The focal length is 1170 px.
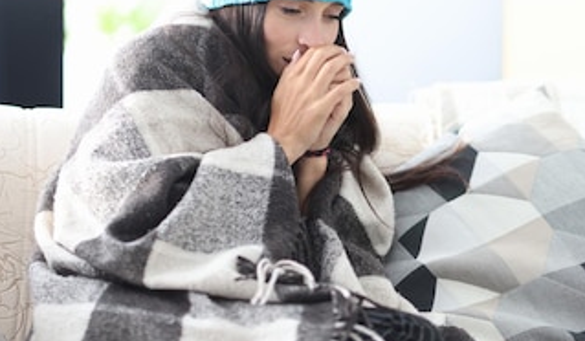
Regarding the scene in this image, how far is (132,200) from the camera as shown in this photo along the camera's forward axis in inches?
53.1

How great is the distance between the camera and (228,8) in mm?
1789

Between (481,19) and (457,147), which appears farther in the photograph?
(481,19)

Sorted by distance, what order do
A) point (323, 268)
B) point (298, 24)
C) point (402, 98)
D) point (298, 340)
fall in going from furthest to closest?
point (402, 98) → point (298, 24) → point (323, 268) → point (298, 340)

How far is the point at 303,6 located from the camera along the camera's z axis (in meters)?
1.75

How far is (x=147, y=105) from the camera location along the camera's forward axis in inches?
59.6

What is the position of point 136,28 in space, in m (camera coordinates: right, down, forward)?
(-0.53, -0.49, 3.97)

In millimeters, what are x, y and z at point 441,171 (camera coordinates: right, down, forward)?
(229, 1, 1811)

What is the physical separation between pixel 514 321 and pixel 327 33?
0.50m

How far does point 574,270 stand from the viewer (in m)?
1.71

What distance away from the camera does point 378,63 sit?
12.6 ft

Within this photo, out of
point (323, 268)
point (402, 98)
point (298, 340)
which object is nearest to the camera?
point (298, 340)

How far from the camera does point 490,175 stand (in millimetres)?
1804

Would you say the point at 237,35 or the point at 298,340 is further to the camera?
the point at 237,35

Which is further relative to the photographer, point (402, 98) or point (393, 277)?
point (402, 98)

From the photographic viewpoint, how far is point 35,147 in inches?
67.9

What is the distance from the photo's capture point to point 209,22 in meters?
1.73

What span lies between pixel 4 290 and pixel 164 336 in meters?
0.51

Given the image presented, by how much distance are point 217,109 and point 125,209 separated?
0.31m

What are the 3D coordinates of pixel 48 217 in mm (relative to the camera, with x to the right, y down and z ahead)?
(-318, 61, 1520)

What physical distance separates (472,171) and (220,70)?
17.1 inches

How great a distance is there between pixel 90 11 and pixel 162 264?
9.04 feet

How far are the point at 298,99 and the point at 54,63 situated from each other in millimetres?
1054
